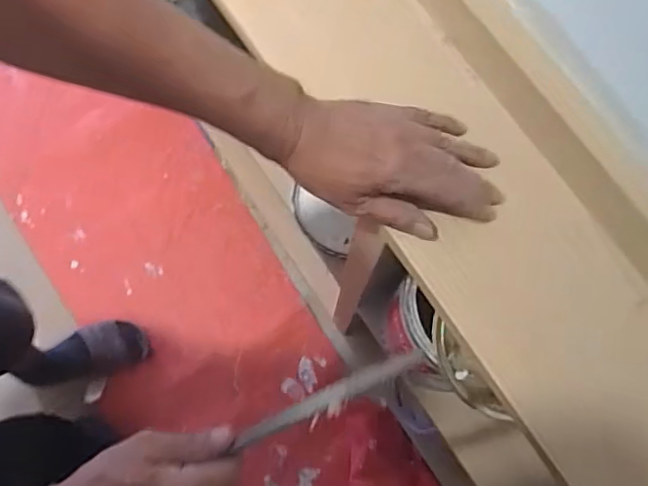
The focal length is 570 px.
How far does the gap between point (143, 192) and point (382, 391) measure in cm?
65.7

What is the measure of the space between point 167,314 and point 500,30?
948mm

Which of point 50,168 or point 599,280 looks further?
point 50,168

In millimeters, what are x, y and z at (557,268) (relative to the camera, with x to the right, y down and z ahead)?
(174, 19, 427)

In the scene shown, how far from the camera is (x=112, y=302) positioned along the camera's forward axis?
118.5 cm

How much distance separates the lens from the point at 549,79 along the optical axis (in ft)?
1.350

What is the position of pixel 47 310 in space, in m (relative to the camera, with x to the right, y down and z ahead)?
(-0.561, 0.137, 1.158)

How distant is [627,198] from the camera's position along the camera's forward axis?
39.2 centimetres

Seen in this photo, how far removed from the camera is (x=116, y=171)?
124.8 cm

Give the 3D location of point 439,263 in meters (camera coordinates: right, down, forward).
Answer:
(0.086, 0.016, 0.425)

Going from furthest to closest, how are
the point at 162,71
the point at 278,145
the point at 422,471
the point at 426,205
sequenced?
the point at 422,471, the point at 426,205, the point at 278,145, the point at 162,71

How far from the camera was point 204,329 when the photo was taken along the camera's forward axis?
1.193 m

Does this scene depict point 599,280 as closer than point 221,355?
Yes

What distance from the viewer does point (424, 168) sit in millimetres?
398

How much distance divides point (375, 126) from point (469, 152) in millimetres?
83

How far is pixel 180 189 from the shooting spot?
4.070ft

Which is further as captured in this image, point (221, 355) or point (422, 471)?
point (221, 355)

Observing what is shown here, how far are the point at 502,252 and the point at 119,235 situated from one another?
0.980 m

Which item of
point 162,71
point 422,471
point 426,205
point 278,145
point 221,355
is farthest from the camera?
point 221,355

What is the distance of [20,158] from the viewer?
4.224 feet

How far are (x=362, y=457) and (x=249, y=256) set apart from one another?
0.468 m

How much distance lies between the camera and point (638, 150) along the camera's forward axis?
0.391m

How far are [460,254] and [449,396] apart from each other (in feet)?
1.108
